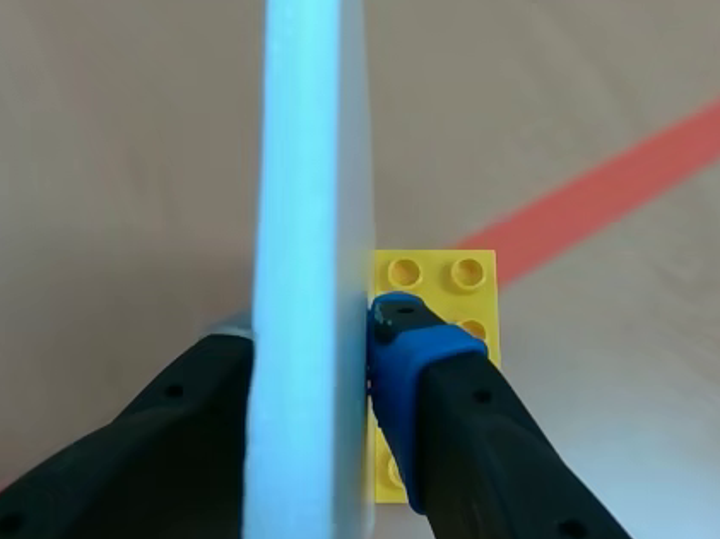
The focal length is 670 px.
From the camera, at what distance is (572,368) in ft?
0.670

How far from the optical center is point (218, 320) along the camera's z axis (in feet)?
0.658

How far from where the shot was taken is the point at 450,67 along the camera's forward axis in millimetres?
240

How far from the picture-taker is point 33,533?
0.062m

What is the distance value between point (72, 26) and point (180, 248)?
88mm

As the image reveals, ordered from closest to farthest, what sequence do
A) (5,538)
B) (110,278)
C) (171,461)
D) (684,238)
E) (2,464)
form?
(5,538), (171,461), (2,464), (110,278), (684,238)

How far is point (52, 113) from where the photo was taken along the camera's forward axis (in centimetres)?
21.9

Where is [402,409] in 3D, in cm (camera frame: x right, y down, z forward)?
(0.7, 2.1, 10.1)

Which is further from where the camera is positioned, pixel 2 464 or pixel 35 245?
pixel 35 245

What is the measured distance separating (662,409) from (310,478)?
166 mm

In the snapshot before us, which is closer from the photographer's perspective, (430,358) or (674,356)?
(430,358)

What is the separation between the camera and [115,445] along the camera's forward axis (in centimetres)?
7.6

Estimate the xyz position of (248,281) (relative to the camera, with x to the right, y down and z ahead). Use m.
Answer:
(-0.033, 0.004, 0.205)

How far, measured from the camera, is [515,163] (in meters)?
0.228

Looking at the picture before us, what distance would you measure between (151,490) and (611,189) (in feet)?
0.640

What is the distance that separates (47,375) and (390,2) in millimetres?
170

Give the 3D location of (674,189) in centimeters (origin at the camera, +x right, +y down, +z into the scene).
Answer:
(11.2, -2.9, 23.1)

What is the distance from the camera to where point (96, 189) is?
0.211 metres

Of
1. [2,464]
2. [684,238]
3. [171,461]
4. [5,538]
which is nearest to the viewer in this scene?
[5,538]

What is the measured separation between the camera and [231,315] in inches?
7.90

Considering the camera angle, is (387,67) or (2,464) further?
(387,67)

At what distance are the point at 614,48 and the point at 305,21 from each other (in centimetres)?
20.7

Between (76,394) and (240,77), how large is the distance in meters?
0.113
